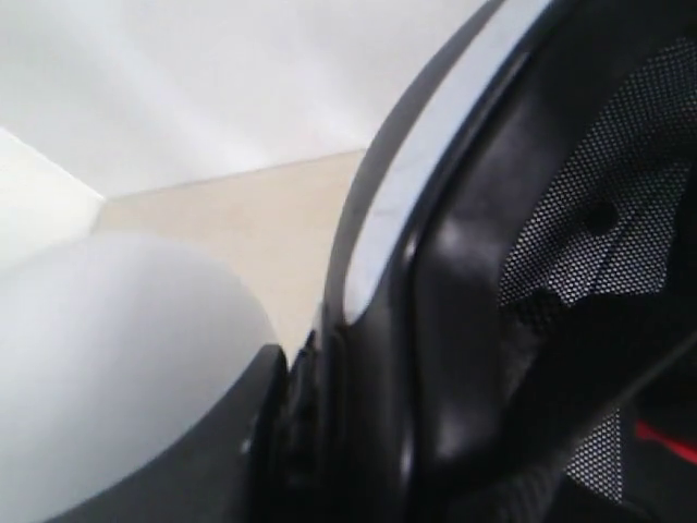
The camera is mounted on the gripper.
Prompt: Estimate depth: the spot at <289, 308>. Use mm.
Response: roughly 633 mm

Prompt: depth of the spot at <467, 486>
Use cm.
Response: roughly 6.8 cm

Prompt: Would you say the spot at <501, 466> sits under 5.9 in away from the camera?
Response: yes

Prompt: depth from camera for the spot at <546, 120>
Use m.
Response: roughly 0.087 m

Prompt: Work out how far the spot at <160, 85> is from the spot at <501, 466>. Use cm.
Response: roughly 74.8 cm

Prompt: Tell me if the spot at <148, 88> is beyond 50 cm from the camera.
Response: yes

